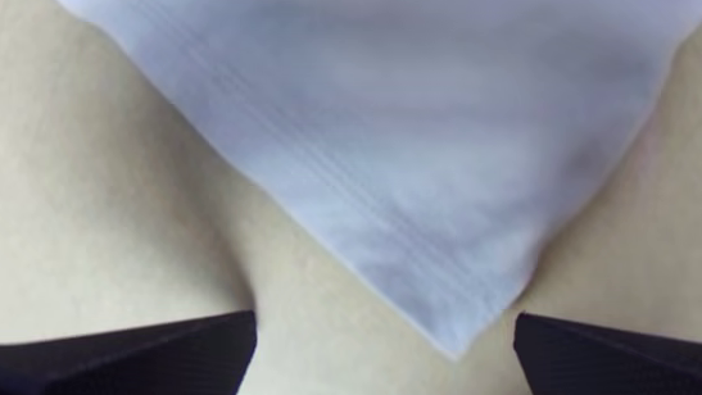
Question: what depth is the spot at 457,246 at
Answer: 12.1 centimeters

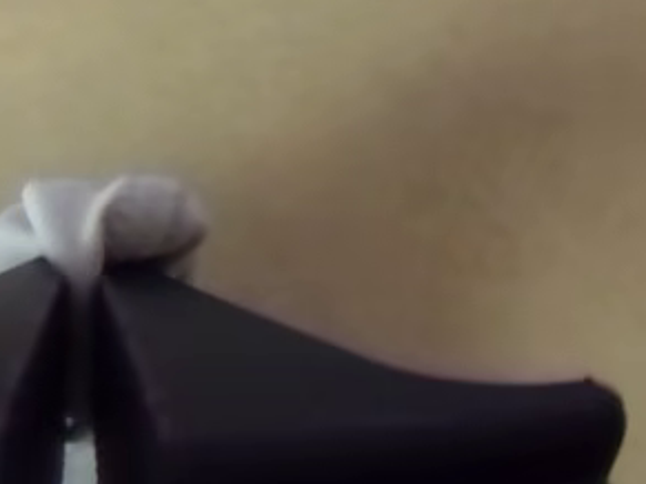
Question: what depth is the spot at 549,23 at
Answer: 21.5 centimeters

